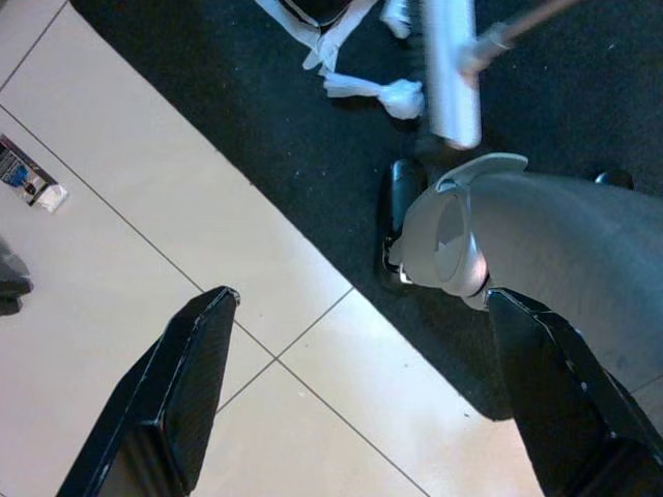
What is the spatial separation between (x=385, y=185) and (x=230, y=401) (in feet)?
1.47

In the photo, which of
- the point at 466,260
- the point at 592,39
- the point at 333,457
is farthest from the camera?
the point at 333,457

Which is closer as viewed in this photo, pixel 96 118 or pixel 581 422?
pixel 581 422

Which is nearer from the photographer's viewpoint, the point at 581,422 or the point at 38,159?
the point at 581,422

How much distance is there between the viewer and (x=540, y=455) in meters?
0.09

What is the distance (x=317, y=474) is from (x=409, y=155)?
1.885 ft

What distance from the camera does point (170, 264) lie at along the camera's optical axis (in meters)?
0.66

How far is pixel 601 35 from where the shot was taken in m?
0.58

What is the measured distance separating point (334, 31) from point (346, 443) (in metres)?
0.66

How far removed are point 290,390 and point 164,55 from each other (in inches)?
21.89

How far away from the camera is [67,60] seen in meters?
0.60

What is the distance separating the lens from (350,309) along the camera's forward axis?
67.3 centimetres

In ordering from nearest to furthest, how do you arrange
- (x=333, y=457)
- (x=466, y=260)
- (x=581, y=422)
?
(x=581, y=422) < (x=466, y=260) < (x=333, y=457)

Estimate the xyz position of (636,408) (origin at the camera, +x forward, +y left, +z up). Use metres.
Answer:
(0.069, -0.049, -0.027)

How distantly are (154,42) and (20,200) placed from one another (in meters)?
0.33

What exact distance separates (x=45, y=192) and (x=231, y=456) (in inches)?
21.05

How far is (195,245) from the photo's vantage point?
65.5 cm

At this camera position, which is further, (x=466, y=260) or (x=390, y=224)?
(x=390, y=224)

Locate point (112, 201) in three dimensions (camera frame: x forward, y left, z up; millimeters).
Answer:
(643, 353, 73)

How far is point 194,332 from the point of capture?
3.24 inches

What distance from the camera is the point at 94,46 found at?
0.60 metres

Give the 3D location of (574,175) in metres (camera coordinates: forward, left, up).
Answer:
(0.625, -0.350, 0.109)

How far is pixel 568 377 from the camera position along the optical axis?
0.08 meters
